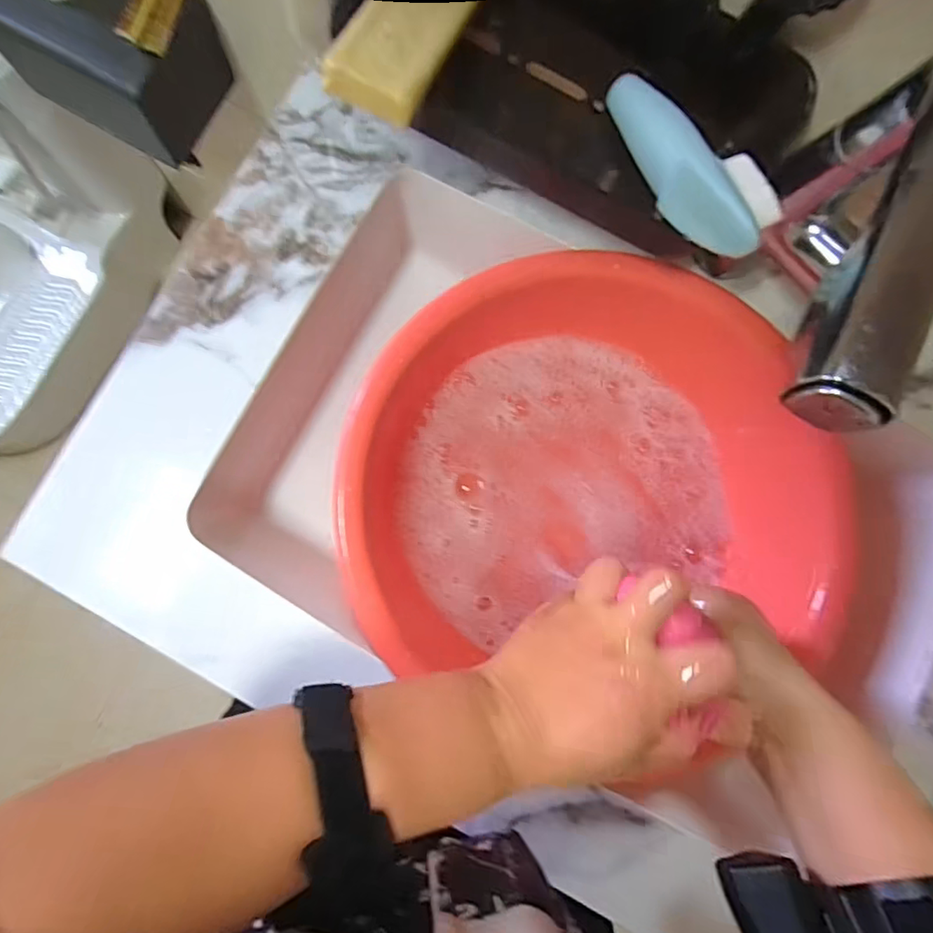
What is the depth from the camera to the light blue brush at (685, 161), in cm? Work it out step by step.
Opposite edges: (605, 96), (777, 223)
Physical size across the view ≈ 12.4 cm
Size in pixels = √((777 − 605)² + (223 − 96)²) = 214 px
Focal length ≈ 550 px
Depth = focal length × physical size / size in pixels = 550 × 12.4 / 214 = 31.9 cm
